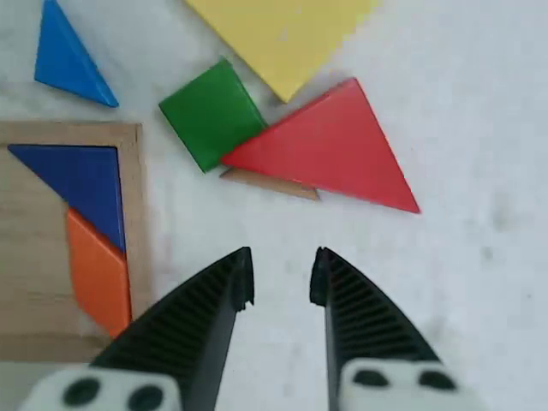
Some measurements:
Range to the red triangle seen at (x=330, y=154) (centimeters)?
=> Approximately 16.3cm.
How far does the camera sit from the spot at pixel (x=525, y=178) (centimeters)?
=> Roughly 17.7cm from the viewpoint.
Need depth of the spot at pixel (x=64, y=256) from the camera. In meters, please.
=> Roughly 0.191m.
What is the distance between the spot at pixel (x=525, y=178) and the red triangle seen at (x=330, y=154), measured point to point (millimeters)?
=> Straight line: 92mm.
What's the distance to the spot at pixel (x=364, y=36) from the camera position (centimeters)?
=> Close to 16.1cm.
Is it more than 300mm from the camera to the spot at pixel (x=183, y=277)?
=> No
